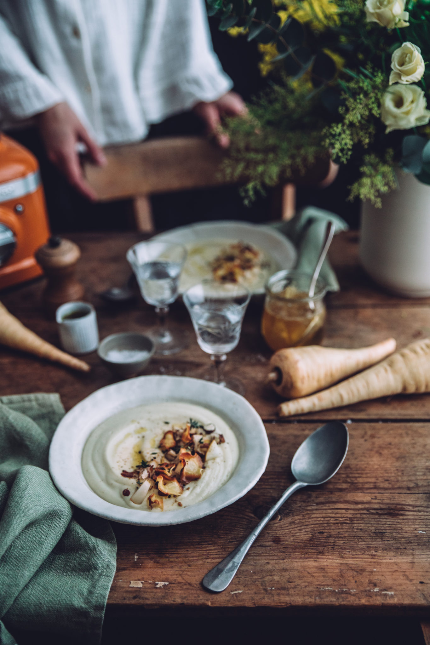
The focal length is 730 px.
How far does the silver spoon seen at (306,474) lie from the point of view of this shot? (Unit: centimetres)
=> 70.0 cm
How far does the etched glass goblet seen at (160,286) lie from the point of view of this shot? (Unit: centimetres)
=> 87.8 cm
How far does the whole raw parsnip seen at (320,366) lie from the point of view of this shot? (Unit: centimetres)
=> 80.4 cm
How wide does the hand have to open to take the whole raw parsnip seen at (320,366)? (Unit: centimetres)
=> 4.7 cm
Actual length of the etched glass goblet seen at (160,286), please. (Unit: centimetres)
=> 14.2 cm
